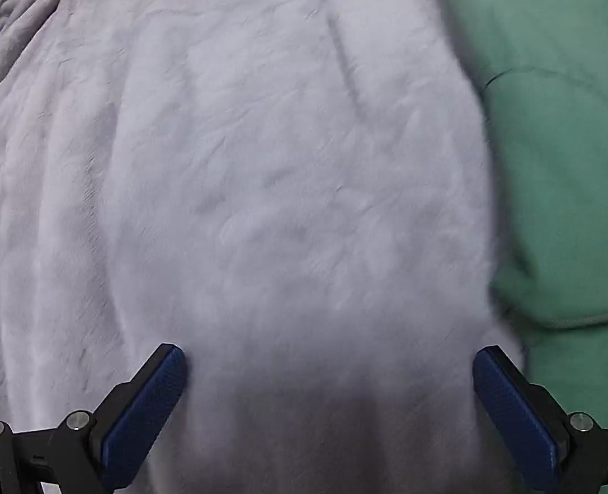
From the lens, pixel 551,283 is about 8.7 cm away.
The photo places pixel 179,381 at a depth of 10.5 cm.
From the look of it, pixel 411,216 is 11.6 cm from the camera.
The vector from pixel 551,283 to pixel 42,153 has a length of 26.8 cm.
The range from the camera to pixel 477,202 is 11.4 cm.
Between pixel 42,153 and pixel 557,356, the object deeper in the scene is pixel 42,153.
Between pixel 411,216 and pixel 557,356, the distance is 7.1 cm.
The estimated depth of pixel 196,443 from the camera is 10.0 cm.
